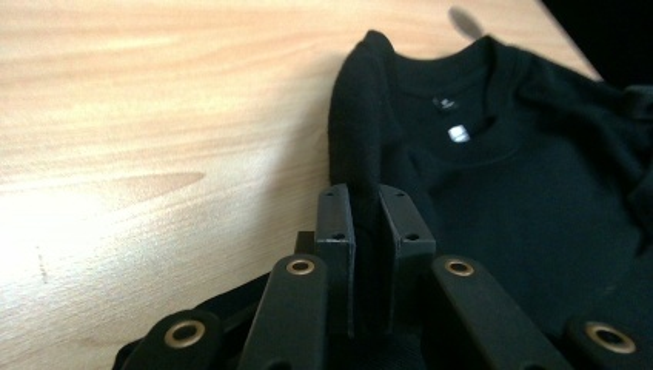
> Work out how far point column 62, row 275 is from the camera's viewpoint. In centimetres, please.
11.9 centimetres.
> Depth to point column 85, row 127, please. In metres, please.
0.144 metres.
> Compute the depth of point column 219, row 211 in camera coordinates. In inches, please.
6.0 inches.
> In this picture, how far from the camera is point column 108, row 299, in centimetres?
12.1 centimetres.
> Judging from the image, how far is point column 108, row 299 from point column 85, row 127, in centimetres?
7.5 centimetres.
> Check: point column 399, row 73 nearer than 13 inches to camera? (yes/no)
Yes.
